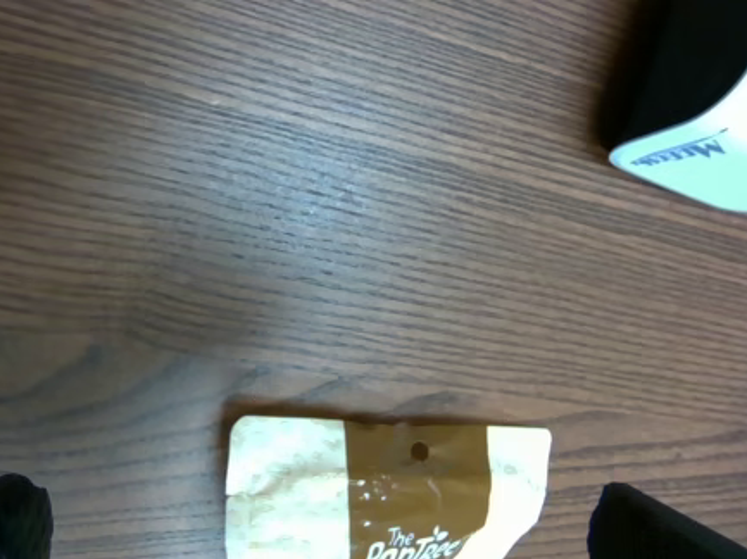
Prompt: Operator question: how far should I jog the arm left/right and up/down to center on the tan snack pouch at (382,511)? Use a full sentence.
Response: To aim the arm at the tan snack pouch at (382,511), jog it 2.6 centimeters to the right and 8.4 centimeters down.

